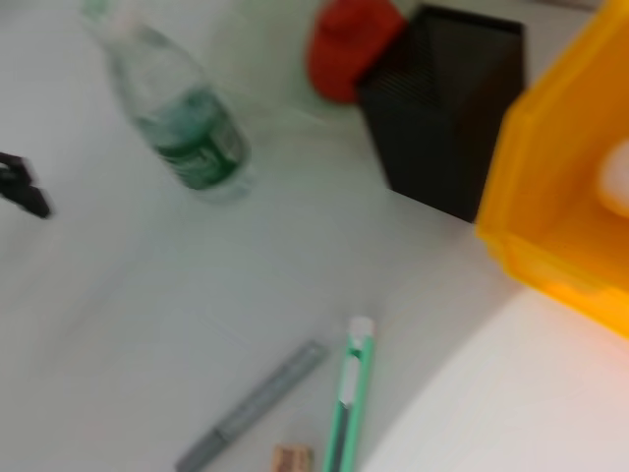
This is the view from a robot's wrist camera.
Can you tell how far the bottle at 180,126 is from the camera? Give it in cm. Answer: Approximately 39.9 centimetres.
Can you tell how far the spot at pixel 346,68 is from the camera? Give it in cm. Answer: Approximately 45.8 centimetres.
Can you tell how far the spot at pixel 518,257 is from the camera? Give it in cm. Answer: Approximately 33.0 centimetres.
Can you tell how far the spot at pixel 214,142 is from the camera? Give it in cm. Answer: Approximately 41.8 centimetres.
